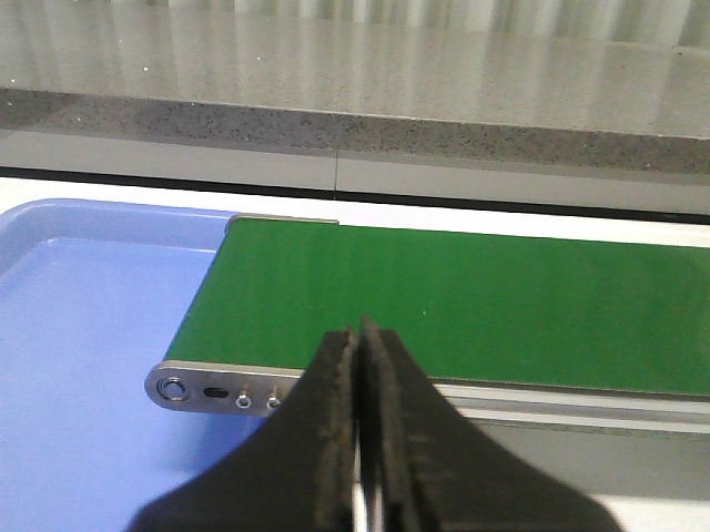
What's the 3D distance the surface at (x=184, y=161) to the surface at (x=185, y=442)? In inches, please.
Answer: 13.5 inches.
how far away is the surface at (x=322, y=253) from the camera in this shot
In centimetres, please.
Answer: 35.0 centimetres.
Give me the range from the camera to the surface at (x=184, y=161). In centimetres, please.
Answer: 57.0 centimetres.
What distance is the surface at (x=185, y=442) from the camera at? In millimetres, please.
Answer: 303 millimetres.
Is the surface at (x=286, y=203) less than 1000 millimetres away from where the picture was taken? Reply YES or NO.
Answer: YES.
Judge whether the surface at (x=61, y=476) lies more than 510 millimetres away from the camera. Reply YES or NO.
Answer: NO.
